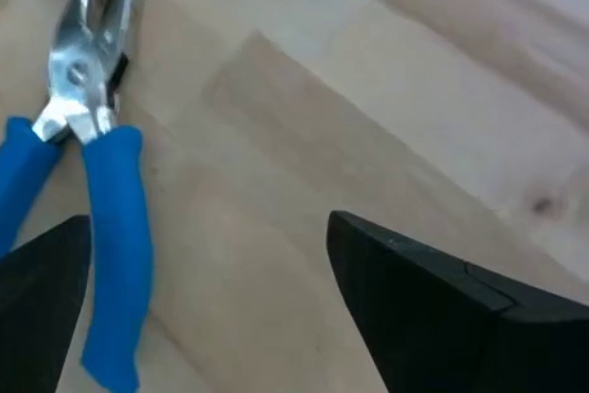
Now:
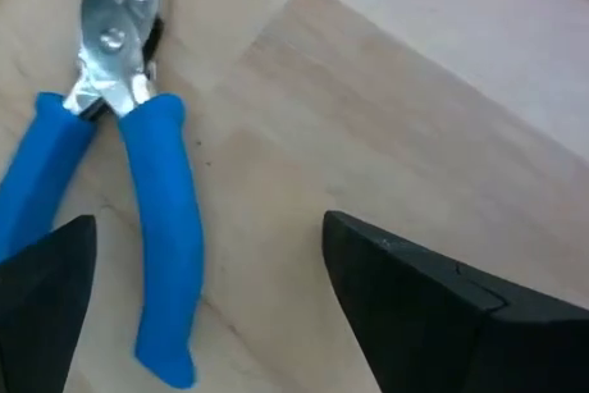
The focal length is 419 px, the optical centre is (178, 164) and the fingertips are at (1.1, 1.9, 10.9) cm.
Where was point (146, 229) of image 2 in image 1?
[99, 248]
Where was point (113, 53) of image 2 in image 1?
[80, 84]
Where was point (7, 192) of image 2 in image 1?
out of view
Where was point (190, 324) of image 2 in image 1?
[137, 335]
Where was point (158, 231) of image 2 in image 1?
[111, 248]
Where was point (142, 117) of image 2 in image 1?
[104, 145]
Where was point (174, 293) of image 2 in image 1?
[122, 307]
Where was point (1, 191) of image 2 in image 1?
out of view
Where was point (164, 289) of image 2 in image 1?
[112, 304]
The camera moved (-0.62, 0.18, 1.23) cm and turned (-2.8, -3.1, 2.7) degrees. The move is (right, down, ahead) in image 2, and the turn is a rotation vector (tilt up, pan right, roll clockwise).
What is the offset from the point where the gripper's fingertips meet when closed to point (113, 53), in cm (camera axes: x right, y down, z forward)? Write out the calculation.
In image 1: (80, 84)
Lens distortion: small
Corrected for the turn = (80, 84) rotated by (2.8, 3.1, -2.7) degrees = (99, 68)
Shift in y = 68 − 53 = 15 px
Pixels from centre = 68 − 164 = -96 px
Depth = (focal length × move down − pixels from centre × move ahead) / shift = (419 × 0.18 − (-96) × 1.23) / 15 = (75.42 − (-118.08)) / 15 = 193.5 / 15 = 12.9 cm
Right of the camera = (x − centre x) × depth / focal length = (113 − 178) × 12.9 / 419 = -2.0 cm
Down from the camera = (y − centre y) × depth / focal length = (53 − 164) × 12.9 / 419 = -3.4 cm
Offset = (right, down, depth) − fingertips = (-2.0, -3.4, 12.9) − (1.1, 1.9, 10.9) = (-3.1, -5.3, 2.0) cm
Would closing now pinch that exact spot? no
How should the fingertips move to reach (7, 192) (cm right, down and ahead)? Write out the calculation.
In image 1: out of view, so can't triangulate
Estimated depth ≈ 12.3 cm
Right of the camera = (x − centre x) × depth / focal length = (7 − 178) × 12.3 / 419 = -5.0 cm
Down from the camera = (y − centre y) × depth / focal length = (192 − 164) × 12.3 / 419 = 0.8 cm
Offset = (right, down, depth) − fingertips = (-5.0, 0.8, 12.3) − (1.1, 1.9, 10.9) = (-6.1, -1.1, 1.4) cm
Would closing now pinch that exact spot? no
